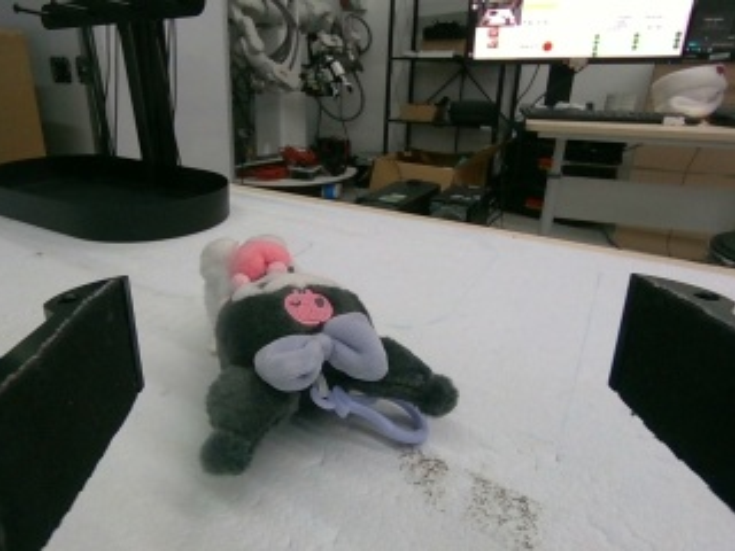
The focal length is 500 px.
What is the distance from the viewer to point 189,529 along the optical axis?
153 millimetres

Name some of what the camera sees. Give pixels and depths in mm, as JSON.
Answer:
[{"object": "plush toy", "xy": [299, 350], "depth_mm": 167}]

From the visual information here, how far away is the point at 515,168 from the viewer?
110.36 inches

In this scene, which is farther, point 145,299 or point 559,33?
point 559,33

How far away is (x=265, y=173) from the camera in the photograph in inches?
116.42

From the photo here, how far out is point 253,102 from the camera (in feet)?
10.075

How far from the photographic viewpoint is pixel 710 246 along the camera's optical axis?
1095mm

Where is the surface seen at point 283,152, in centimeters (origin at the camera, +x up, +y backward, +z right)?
(75.9, -305.0, -52.3)

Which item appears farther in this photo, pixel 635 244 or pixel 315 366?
pixel 635 244

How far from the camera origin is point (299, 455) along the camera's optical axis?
0.609 ft

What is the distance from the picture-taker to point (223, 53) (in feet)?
8.009

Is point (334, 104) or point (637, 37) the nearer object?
point (637, 37)

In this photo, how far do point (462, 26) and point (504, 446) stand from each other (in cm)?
314.6

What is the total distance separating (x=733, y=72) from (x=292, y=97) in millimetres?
2170

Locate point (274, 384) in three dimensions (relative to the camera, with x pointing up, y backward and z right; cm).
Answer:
(-3.5, -16.0, -3.0)

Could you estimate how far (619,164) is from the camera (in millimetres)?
1901

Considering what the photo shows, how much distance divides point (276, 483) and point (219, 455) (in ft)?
0.098

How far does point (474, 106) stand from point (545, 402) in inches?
114.95
